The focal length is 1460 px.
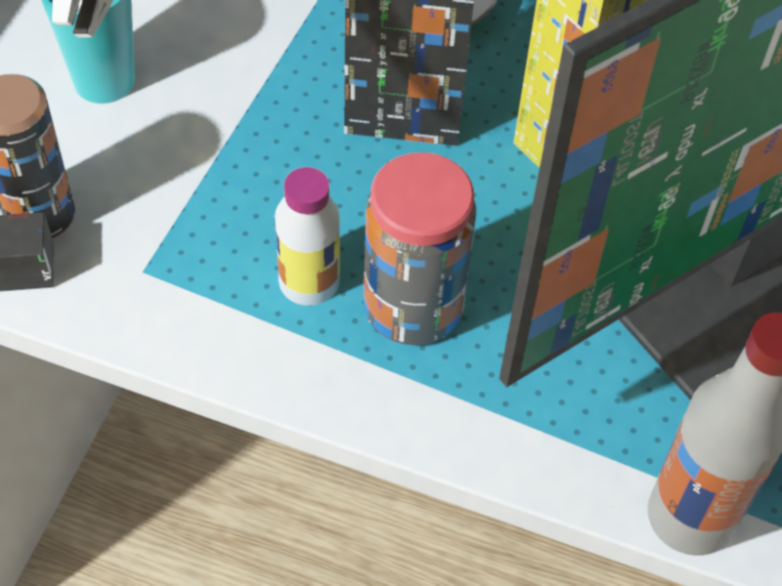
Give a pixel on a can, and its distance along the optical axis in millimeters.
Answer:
[31,155], 992 millimeters

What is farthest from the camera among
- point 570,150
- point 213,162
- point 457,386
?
point 213,162

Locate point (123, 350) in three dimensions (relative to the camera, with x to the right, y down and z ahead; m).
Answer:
(-0.189, 0.040, 1.029)

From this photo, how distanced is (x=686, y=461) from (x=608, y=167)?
21.3 cm

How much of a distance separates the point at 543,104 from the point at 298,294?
0.228 m

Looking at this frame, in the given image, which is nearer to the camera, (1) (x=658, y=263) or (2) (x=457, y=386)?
(1) (x=658, y=263)

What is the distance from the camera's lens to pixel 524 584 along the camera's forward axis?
5.944ft

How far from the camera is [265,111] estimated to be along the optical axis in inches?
45.25

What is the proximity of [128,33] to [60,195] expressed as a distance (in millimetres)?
143

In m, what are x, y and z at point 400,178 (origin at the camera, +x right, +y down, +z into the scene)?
(0.006, -0.074, 0.943)

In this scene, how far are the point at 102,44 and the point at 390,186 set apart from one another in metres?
0.283

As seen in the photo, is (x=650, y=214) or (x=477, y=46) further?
(x=477, y=46)

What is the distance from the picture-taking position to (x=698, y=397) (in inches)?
33.67

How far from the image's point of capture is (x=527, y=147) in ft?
3.694

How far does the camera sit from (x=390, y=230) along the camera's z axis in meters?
0.930

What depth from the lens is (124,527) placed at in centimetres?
183.5

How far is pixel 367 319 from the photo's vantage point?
1049 millimetres

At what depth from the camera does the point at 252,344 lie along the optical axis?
1035mm
